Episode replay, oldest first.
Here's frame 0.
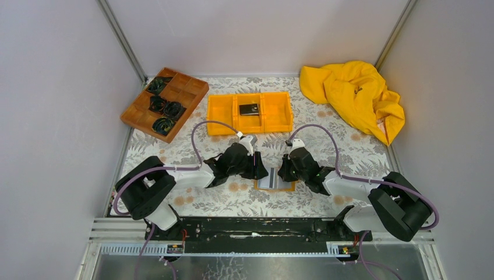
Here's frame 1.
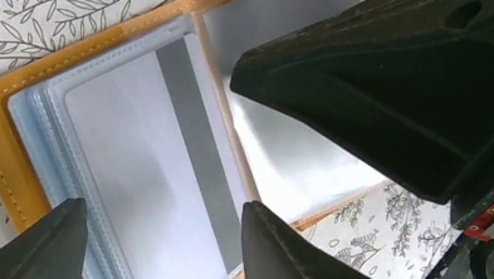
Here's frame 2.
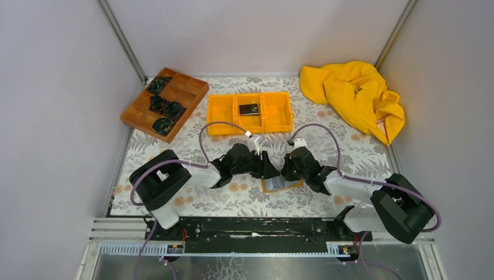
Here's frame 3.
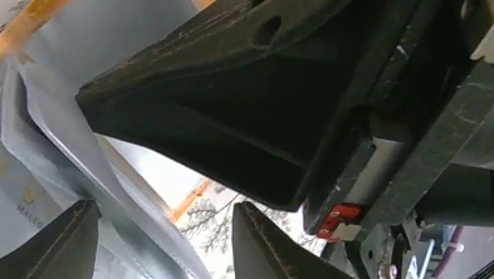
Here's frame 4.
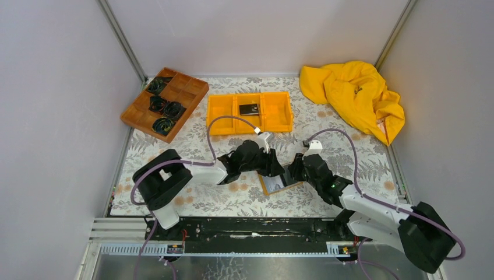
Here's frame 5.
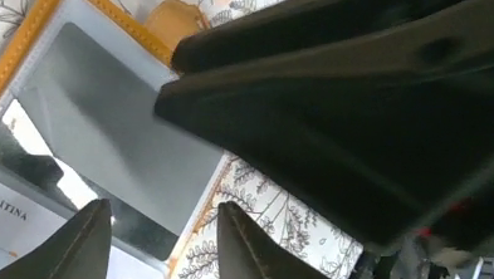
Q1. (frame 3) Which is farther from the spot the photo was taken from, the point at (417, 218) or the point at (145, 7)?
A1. the point at (417, 218)

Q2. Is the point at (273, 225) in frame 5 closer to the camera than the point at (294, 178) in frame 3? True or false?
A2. false

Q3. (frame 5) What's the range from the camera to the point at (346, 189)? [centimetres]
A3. around 15.9 cm

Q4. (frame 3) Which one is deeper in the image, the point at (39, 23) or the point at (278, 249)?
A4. the point at (39, 23)

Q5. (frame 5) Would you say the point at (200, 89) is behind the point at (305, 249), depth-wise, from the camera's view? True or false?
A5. false

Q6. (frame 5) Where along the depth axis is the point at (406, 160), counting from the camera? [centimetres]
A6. around 14.7 cm

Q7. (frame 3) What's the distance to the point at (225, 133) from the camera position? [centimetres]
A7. around 17.0 cm

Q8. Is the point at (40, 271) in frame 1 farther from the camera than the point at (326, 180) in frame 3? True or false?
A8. false

